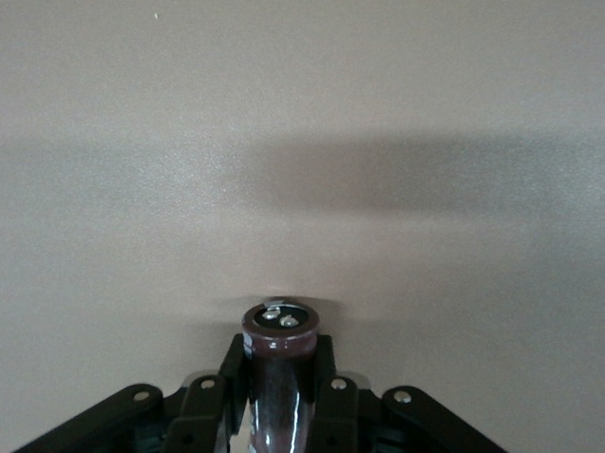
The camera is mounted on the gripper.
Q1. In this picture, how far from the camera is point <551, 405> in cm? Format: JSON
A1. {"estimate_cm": 15.8}

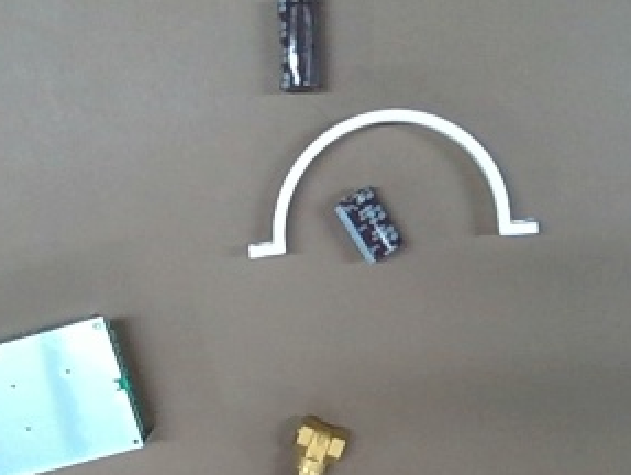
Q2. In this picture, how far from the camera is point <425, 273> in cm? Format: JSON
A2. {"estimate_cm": 61.8}

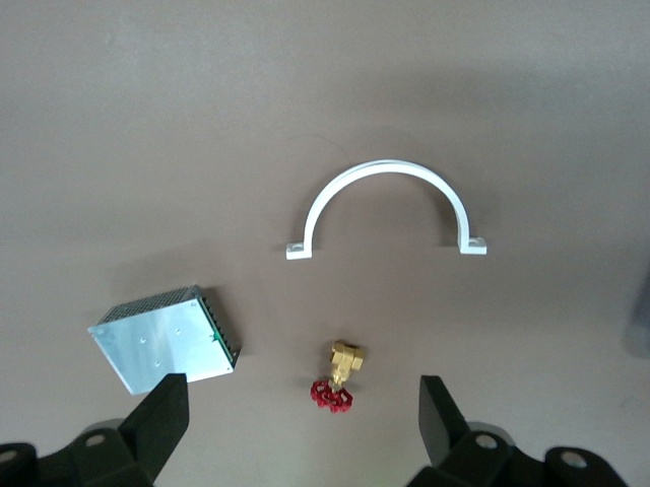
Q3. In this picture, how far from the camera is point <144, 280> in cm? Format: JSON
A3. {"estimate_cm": 43.2}

